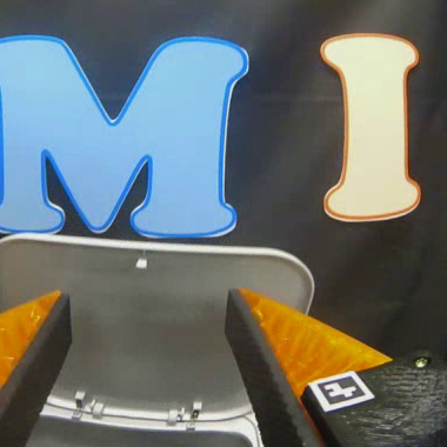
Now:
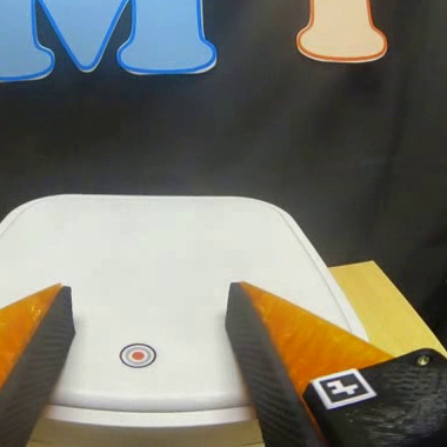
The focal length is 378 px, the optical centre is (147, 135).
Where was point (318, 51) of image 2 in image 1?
[346, 211]
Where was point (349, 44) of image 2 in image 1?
[381, 200]
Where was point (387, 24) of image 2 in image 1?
[423, 170]
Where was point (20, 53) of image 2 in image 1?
[29, 209]
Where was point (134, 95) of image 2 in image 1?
hidden
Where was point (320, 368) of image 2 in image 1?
on the gripper
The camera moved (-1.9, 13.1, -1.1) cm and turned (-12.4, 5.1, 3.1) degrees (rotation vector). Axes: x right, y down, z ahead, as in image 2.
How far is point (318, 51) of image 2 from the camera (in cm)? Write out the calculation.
Same point in image 1: (346, 211)
Lens distortion: too large to triangulate
Depth ~ 47.7 cm
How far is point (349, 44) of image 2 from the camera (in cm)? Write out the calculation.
Same point in image 1: (381, 200)
Lens distortion: too large to triangulate
Depth ~ 47.5 cm
